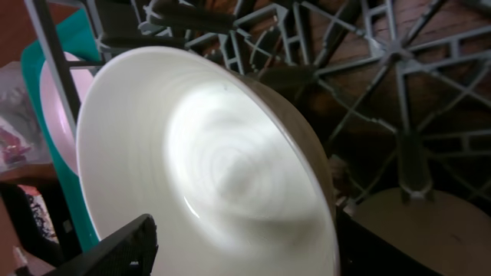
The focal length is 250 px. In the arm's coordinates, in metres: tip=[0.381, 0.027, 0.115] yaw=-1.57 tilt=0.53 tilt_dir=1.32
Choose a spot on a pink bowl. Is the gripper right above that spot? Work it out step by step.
Pink bowl: pixel (55, 116)
Spot straight below the gripper: (314, 147)
Error right in the image ≈ -0.411 m
Error up in the image ≈ -0.024 m (as if seen from straight overhead; perspective puts the point's pixel above the landing spot)
Image right, in the arm's axes = (cos(yaw), sin(yaw)) = (cos(-1.57), sin(-1.57)) = (0.001, -1.000)
Image up, in the arm's axes = (-sin(yaw), cos(yaw)) = (1.000, 0.001)
Move = error right × image right + error up × image up = -0.411 × (0.001, -1.000) + (-0.024) × (1.000, 0.001) = (-0.024, 0.411) m
New position = tip + move = (0.381, 0.027) + (-0.024, 0.411) = (0.357, 0.438) m
Distance to move = √((-0.024)² + 0.411²) = 0.412 m
Lined up (within 0.02 m)? 0.412 ≥ 0.02, so no
